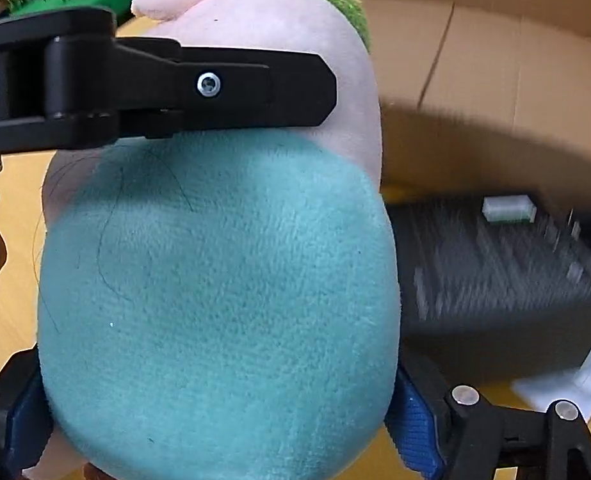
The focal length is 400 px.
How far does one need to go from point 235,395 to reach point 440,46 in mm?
380

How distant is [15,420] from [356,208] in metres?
0.09

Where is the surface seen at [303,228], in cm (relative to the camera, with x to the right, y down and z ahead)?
(0.2, -0.2, 7.8)

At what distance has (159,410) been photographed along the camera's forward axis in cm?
7.5

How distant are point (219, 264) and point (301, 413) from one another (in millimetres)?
35

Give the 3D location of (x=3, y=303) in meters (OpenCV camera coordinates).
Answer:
(-0.246, 0.062, 0.269)

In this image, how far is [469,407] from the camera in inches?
3.22

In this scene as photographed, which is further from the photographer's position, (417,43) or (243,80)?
(417,43)

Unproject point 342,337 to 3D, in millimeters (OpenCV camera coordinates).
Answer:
(10, 20, 79)

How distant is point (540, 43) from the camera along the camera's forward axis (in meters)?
0.33

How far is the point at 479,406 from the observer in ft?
0.27

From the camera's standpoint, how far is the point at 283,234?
0.255 ft

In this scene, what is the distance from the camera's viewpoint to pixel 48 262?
3.17 inches

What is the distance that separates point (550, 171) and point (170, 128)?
0.711 ft

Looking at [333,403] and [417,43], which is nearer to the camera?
[333,403]

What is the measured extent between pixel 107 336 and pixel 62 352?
0.049 ft

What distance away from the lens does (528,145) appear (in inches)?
7.60

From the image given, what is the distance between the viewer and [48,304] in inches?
3.12

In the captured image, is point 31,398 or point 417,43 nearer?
point 31,398

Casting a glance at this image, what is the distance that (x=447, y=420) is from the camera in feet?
0.26
